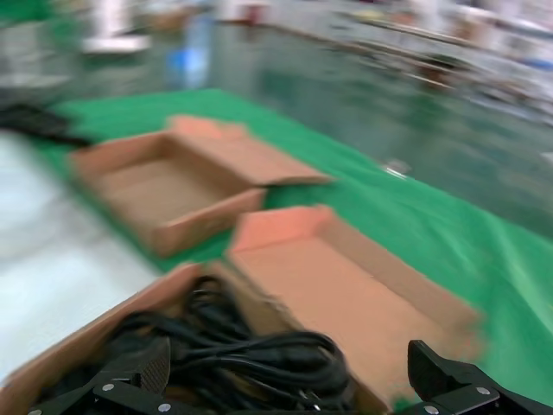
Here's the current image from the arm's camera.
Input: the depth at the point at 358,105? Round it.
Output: about 394 cm
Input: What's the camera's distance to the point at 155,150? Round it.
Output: about 63 cm
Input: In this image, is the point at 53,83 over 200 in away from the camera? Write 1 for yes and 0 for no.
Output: 0
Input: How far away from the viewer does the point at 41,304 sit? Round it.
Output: about 37 cm
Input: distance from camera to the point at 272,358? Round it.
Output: about 28 cm
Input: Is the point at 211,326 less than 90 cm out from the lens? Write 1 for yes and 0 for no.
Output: 1
